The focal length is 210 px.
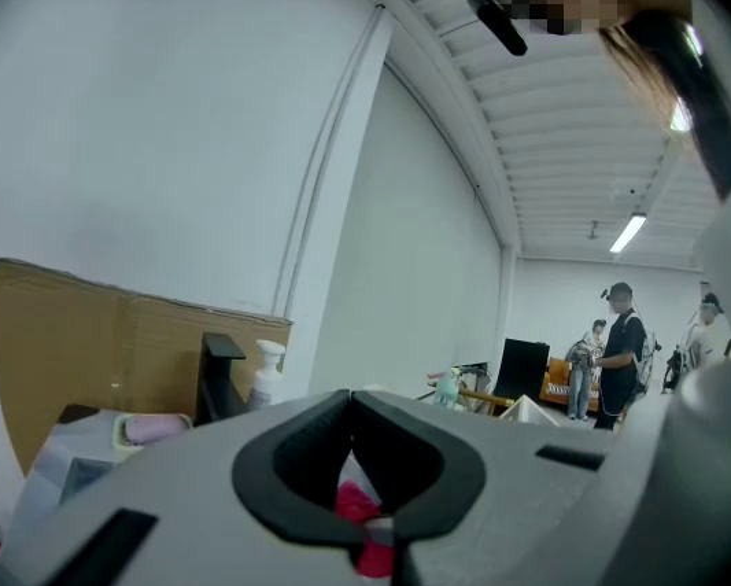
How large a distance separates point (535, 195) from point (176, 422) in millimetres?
3903

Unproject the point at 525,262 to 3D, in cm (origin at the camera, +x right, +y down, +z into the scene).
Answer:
(359.7, -66.4, 399.8)

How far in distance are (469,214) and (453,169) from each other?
55.3 cm

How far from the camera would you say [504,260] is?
3.552 metres

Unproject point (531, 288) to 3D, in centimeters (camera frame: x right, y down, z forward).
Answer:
(356.6, -8.2, 381.5)

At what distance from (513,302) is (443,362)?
3313mm

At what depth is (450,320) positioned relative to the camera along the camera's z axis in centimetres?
173.2

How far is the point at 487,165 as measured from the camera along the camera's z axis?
1.841 m

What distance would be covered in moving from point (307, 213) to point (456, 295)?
5.373ft

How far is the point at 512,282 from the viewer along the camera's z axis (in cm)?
343.9

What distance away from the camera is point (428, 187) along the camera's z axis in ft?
4.308

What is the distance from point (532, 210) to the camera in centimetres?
276.6

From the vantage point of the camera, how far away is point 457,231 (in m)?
1.742

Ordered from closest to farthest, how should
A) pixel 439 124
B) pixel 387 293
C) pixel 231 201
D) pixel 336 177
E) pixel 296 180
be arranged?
pixel 231 201 → pixel 296 180 → pixel 336 177 → pixel 387 293 → pixel 439 124

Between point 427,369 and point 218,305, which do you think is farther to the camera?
point 427,369

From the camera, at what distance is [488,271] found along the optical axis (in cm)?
278.5

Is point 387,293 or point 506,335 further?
point 506,335

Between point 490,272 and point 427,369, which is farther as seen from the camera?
point 490,272

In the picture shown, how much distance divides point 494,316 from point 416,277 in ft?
9.509

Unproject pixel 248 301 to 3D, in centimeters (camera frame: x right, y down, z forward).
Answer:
(-24.6, 1.8, 39.7)

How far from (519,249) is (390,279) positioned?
14.154 feet

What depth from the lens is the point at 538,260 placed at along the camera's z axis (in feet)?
12.695

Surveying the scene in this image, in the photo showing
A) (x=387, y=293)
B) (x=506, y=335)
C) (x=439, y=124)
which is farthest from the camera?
(x=506, y=335)
